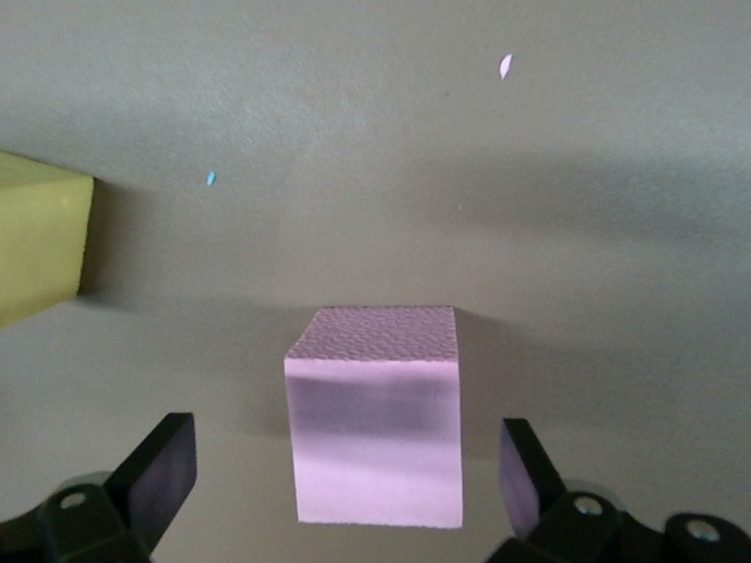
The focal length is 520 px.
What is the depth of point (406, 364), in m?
0.175
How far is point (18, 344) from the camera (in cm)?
25.4
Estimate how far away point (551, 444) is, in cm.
23.7
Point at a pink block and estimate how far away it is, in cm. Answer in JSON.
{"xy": [372, 372], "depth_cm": 17.6}
